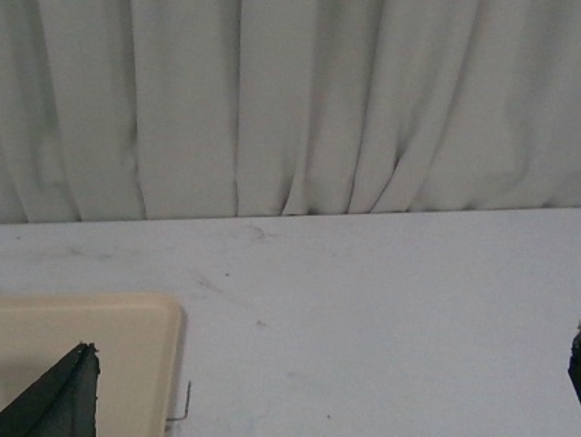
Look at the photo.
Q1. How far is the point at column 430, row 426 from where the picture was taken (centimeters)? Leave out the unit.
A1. 42

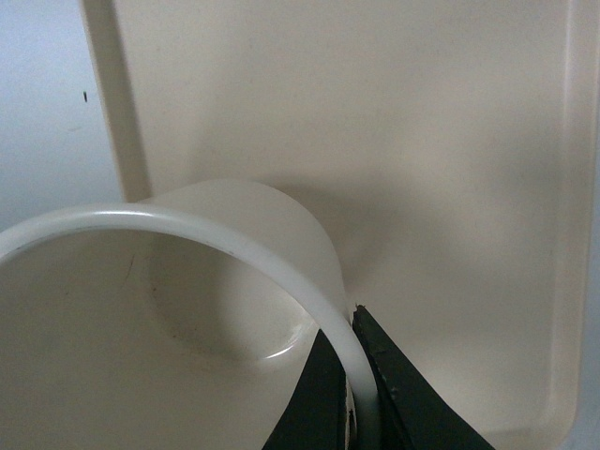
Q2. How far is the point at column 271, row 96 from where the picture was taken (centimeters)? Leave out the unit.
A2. 17

